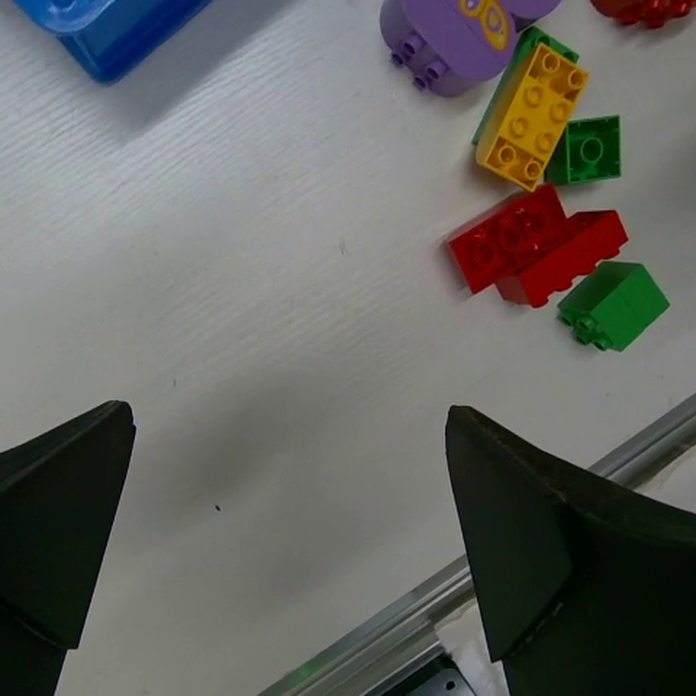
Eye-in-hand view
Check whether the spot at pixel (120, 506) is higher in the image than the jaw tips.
No.
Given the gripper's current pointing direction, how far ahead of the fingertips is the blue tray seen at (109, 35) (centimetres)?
Looks like 17.5 centimetres.
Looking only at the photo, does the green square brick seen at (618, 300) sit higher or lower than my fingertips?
In the photo, the green square brick seen at (618, 300) appears higher than the fingertips.
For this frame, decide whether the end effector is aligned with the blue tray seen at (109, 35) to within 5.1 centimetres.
no
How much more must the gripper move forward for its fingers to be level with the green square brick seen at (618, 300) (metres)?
Roughly 0.135 metres ahead of the tips.
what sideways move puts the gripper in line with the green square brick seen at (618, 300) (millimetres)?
Estimate: 173 millimetres to the right.
